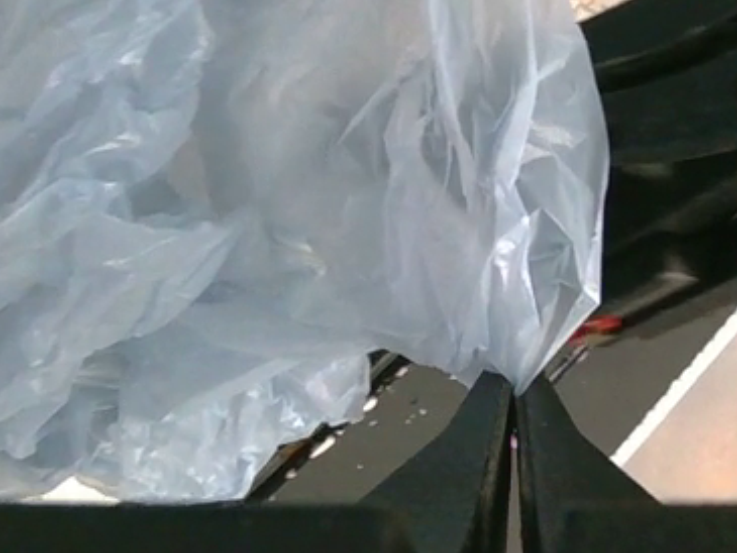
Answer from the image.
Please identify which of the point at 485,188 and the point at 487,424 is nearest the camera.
The point at 487,424.
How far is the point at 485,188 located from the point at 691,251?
Approx. 73 mm.
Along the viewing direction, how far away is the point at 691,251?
Approx. 189 mm.
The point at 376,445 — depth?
Approx. 376 mm.
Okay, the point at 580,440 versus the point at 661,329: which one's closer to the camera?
The point at 580,440.
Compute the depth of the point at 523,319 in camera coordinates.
Approx. 138 mm.
